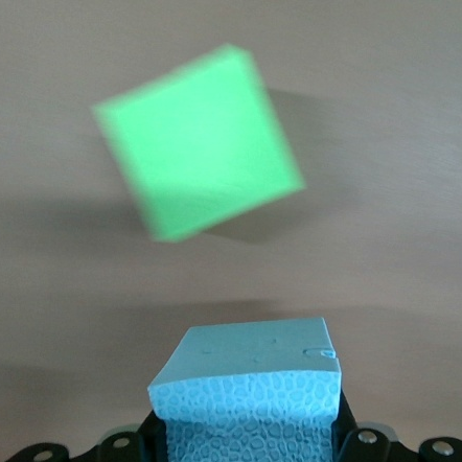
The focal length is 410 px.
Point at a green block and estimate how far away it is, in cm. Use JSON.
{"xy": [199, 145], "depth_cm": 16.2}
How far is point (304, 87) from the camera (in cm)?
21.1
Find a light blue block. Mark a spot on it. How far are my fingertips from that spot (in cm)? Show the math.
Where the fingertips would meet: at (255, 399), depth ≈ 16.4 cm
Light blue block: at (245, 394), depth ≈ 12.2 cm
Ahead = object depth - fingertip depth = 12.2 - 16.4 = -4.2 cm
Right of the fingertips ≈ 0.0 cm
Down from the fingertips ≈ -1.7 cm
Distance = √(ahead² + right² + down²) = √((-4.2)² + 0.0² + (-1.7)²) = 4.5 cm
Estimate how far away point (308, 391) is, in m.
0.122
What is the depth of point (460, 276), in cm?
22.5
